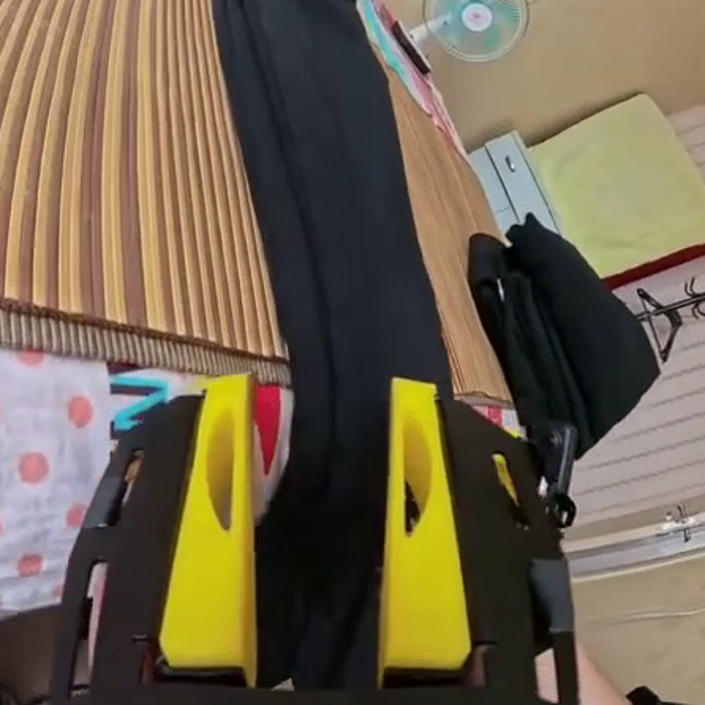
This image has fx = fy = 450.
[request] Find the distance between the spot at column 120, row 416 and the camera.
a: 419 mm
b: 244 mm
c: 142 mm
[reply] c
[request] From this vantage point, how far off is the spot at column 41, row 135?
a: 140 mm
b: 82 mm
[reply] a
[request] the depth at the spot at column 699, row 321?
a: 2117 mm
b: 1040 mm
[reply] a
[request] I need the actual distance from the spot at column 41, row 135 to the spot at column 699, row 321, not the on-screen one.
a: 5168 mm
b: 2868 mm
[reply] b
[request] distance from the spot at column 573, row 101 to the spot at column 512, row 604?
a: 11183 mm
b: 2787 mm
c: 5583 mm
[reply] b
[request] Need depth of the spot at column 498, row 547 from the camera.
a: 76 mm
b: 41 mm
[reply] a
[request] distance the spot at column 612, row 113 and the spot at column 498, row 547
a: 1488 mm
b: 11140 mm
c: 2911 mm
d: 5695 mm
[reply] c
